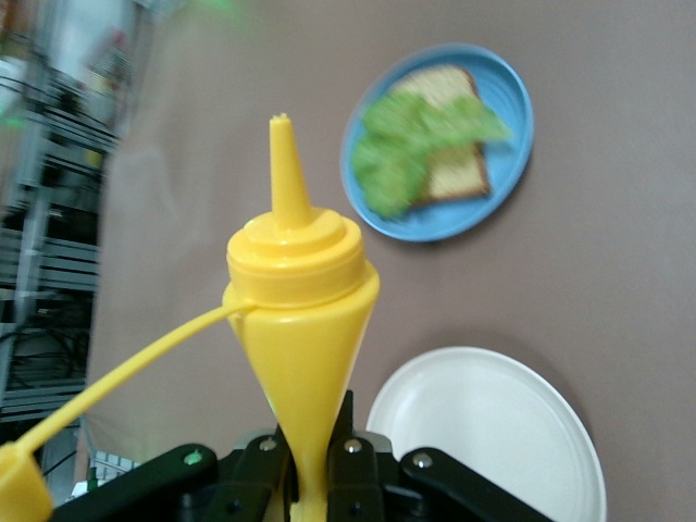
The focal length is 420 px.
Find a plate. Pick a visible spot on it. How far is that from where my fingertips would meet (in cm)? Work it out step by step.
Where the fingertips would meet: at (322, 415), depth ~ 16.4 cm
Plate: at (472, 402), depth ~ 36.7 cm
Ahead = object depth - fingertip depth = 36.7 - 16.4 = 20.3 cm
Right of the fingertips ~ 11.7 cm
Down from the fingertips ~ 6.3 cm
Total distance = sqrt(ahead**2 + right**2 + down**2) = sqrt(20.3**2 + 11.7**2 + 6.3**2) = 24.3 cm
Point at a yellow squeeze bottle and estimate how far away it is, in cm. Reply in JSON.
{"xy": [300, 269], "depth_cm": 10.3}
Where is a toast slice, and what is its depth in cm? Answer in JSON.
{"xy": [458, 173], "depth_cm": 38.5}
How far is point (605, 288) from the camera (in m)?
0.328
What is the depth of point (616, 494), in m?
0.309
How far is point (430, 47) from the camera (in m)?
0.436
